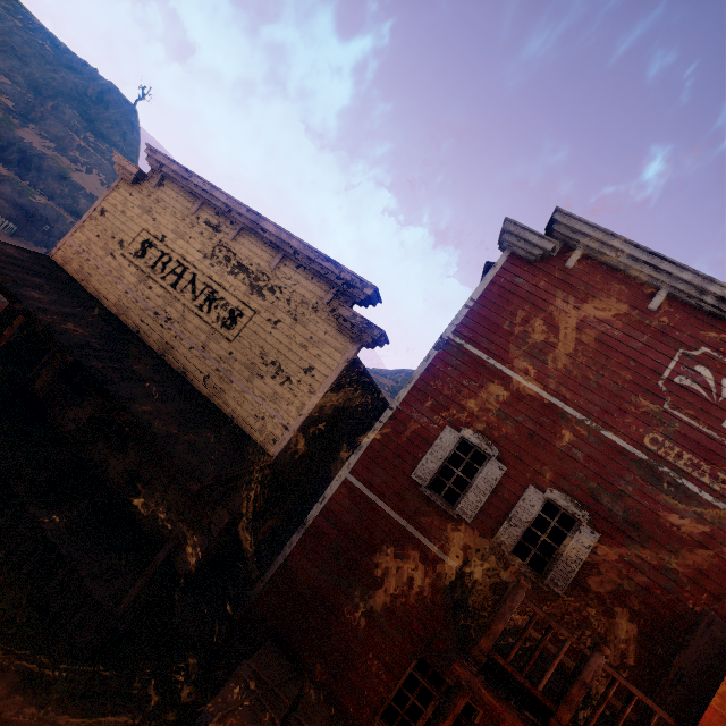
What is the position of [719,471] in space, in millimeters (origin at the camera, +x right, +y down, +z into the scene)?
(6826, 2073, 6945)

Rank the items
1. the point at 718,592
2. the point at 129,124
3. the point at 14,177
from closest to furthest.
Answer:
the point at 718,592 < the point at 14,177 < the point at 129,124

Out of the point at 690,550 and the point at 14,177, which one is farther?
the point at 14,177

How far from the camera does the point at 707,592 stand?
21.4 ft

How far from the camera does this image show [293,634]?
7.55m

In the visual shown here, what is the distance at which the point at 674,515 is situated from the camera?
689cm

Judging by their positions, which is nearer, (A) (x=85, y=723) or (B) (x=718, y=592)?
(A) (x=85, y=723)

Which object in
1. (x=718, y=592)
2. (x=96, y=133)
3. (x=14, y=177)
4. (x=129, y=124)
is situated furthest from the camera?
(x=129, y=124)

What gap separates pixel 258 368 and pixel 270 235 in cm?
366

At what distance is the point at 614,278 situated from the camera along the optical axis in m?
8.23

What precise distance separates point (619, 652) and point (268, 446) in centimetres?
784

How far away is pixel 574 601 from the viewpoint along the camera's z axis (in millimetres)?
6820

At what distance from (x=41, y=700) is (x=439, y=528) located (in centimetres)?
692

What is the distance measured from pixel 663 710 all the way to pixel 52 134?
59.4 meters

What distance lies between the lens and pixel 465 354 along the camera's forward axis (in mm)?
8391

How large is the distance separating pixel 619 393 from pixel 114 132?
220ft

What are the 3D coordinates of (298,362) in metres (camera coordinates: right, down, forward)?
(-1.58, -0.01, 8.97)

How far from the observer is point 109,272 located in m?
10.8

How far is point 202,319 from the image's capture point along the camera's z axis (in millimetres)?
9797

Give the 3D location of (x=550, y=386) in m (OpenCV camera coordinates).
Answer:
(4.07, 0.50, 7.88)

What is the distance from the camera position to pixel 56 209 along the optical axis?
33562 mm

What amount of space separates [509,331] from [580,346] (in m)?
1.49

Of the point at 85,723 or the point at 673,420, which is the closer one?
the point at 85,723
